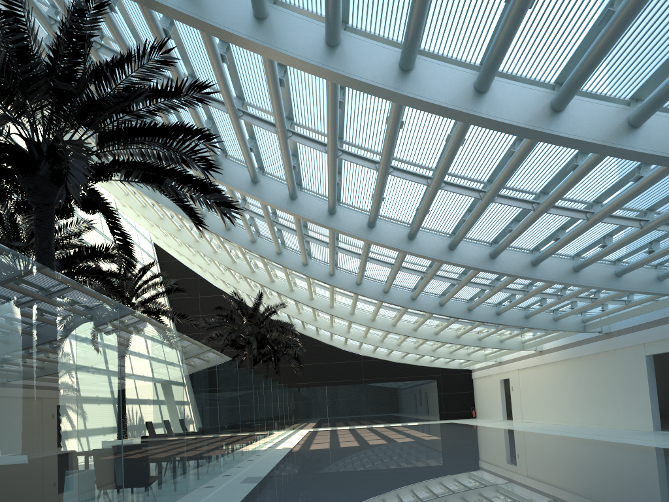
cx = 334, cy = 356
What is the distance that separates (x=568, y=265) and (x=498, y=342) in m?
12.3

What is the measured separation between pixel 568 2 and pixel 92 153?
5.88m

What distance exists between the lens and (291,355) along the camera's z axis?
32.8m

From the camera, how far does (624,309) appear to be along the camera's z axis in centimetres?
1642

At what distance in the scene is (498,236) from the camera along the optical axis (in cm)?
1265

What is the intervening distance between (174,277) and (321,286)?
1899cm

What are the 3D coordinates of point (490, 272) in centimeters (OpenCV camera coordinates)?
(359, -195, 1307)

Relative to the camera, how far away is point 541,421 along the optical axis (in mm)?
25837

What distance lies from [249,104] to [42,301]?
674 centimetres

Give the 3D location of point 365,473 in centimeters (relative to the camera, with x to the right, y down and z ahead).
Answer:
(60, 226, 1107)

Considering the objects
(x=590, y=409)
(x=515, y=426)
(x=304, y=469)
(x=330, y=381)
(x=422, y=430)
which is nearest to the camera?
(x=304, y=469)

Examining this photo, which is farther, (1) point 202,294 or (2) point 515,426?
(1) point 202,294

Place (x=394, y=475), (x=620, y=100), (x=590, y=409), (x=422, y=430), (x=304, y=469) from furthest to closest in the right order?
(x=422, y=430), (x=590, y=409), (x=304, y=469), (x=394, y=475), (x=620, y=100)

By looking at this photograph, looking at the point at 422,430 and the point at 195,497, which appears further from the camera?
the point at 422,430

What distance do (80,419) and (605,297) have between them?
14.1 m

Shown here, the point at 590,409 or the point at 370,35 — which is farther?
the point at 590,409

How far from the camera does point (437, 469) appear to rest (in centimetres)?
1100

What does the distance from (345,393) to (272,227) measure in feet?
68.5

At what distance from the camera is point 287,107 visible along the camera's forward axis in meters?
9.78

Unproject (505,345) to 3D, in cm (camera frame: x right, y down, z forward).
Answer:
(754, -51, 2506)

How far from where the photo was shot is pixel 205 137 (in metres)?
8.05

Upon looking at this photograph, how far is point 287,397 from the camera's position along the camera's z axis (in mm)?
32250

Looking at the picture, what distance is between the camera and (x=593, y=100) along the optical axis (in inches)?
274
